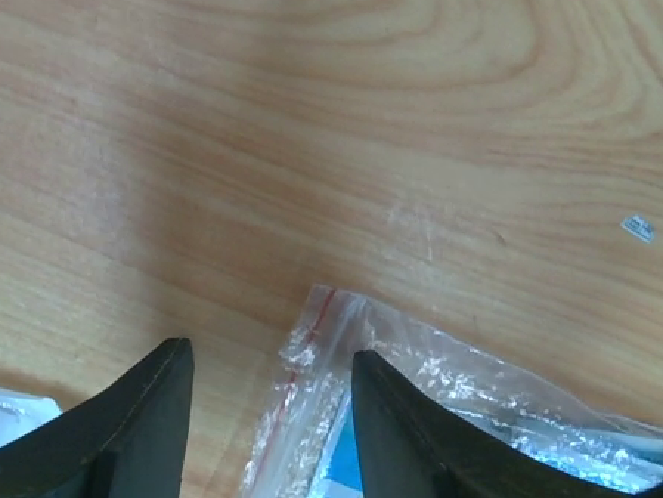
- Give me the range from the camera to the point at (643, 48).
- Approximately 0.138 metres.
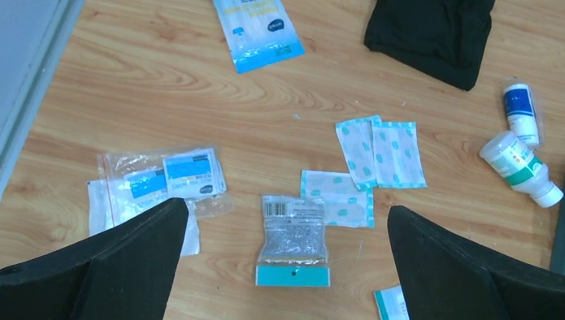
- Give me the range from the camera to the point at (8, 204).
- Approximately 0.361 metres.
